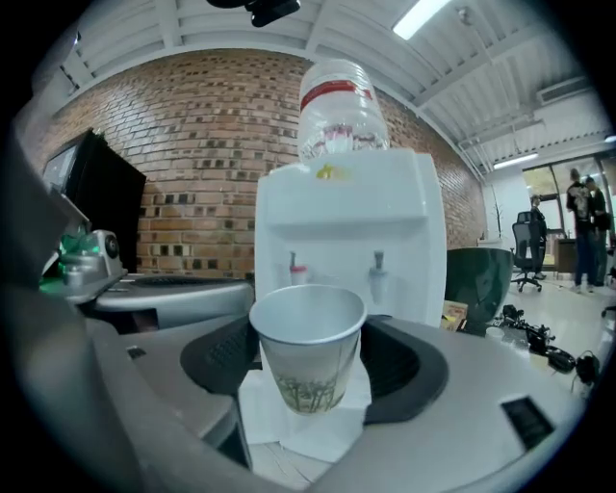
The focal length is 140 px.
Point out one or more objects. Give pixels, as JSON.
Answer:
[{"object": "cup", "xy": [309, 348]}]

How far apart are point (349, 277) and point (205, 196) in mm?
690

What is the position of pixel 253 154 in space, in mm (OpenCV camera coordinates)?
(-275, -445, 641)

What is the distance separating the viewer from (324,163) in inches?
8.01

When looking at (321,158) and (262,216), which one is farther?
(262,216)

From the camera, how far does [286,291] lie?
0.102m

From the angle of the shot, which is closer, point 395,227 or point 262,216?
point 395,227

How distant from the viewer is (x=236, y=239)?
60.9cm

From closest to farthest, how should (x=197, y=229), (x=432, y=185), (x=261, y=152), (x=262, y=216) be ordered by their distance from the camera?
(x=432, y=185), (x=262, y=216), (x=197, y=229), (x=261, y=152)

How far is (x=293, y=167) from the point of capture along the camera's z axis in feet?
0.732

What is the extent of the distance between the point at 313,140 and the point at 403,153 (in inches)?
7.96

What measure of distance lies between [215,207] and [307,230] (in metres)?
0.566

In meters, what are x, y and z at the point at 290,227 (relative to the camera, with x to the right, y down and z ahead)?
(-0.029, -0.024, 0.230)

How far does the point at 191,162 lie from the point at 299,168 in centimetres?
70.0

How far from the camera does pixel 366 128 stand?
24.1 centimetres

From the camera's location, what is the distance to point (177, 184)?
52.0 centimetres

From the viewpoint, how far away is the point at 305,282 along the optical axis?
0.200m

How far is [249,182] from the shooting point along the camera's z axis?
0.635 metres
